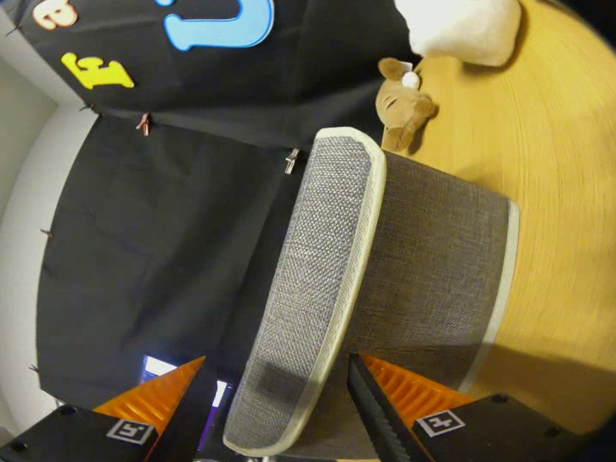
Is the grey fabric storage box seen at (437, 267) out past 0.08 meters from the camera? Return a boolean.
true
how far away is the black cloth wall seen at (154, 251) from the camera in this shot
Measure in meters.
Around 0.96 meters.
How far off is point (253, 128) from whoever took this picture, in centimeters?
That's 98 centimeters.
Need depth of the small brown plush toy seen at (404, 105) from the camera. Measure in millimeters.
Approximately 392 millimeters.
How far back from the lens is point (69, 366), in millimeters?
I'd say 852 millimeters.
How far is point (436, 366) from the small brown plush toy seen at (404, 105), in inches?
About 16 inches.
